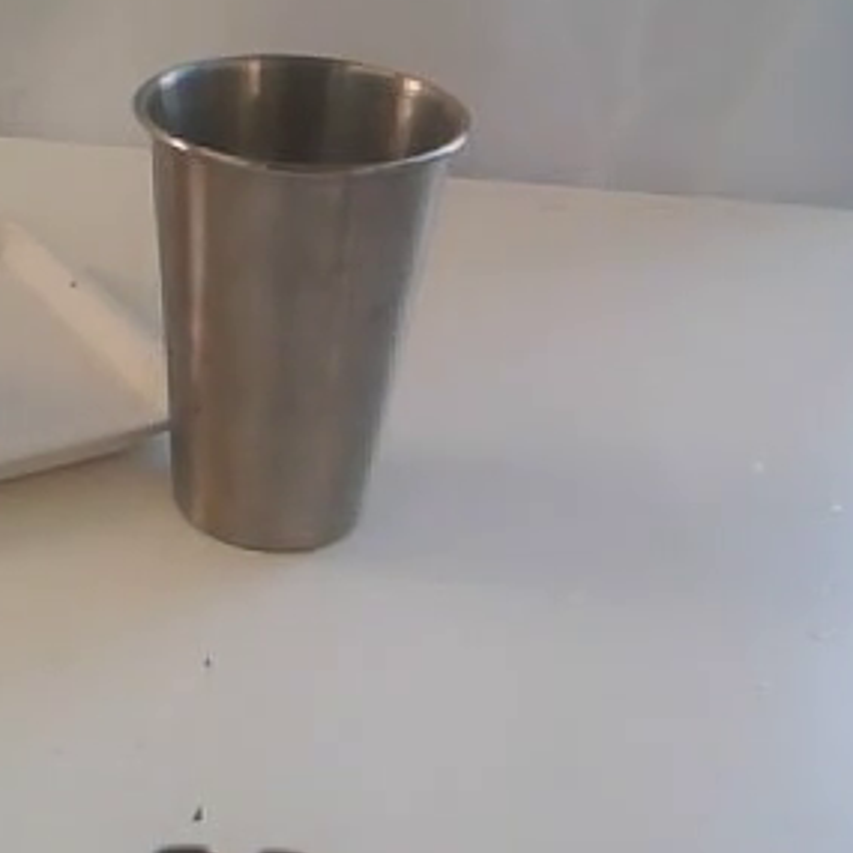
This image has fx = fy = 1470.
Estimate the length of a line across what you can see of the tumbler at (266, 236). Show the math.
Physical size ≈ 14.1 cm
Endpoints: (185, 519), (318, 58)
Size in the image = √((318 − 185)² + (519 − 58)²) = 480 px
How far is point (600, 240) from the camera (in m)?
0.669
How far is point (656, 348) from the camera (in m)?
0.583
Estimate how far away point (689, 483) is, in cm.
49.9
